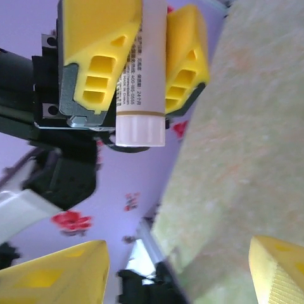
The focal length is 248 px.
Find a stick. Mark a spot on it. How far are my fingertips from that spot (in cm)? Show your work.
Where the fingertips would meet: at (178, 248), depth ≈ 9.3 cm
Stick: at (141, 76), depth ≈ 11.3 cm
Forward = object depth − fingertip depth = 11.3 − 9.3 = 2.0 cm
Right of the fingertips ≈ -1.7 cm
Down from the fingertips ≈ -7.2 cm
Distance = √(forward² + right² + down²) = √(2.0² + (-1.7)² + (-7.2)²) = 7.7 cm
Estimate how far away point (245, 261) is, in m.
0.403
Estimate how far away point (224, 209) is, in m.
0.482
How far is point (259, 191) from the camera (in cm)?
41.5
